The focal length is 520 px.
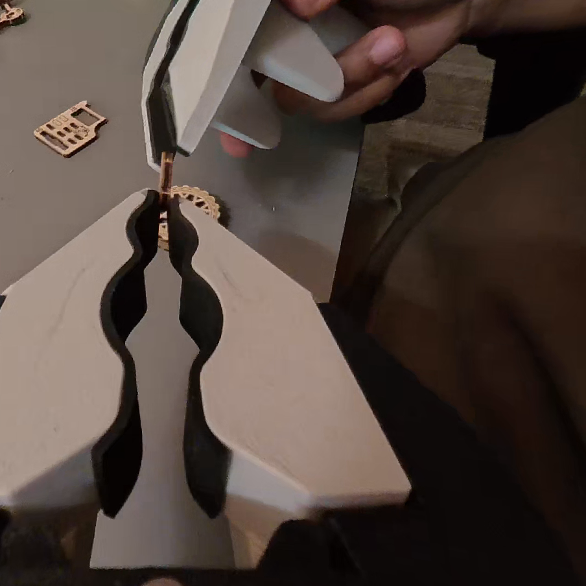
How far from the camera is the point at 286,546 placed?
0.062m

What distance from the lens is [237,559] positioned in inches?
6.26

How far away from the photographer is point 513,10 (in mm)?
274

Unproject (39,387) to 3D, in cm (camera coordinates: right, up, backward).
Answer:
(-3.8, -1.4, -7.3)

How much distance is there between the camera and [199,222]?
11.7 cm

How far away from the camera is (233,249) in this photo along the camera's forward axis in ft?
0.365

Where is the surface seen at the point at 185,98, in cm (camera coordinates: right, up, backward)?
(-3.3, 5.7, -14.4)

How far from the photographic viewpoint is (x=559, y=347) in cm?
17.3

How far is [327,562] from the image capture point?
0.063 metres

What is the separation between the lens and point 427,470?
7.5cm

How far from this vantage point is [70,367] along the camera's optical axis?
0.252 feet
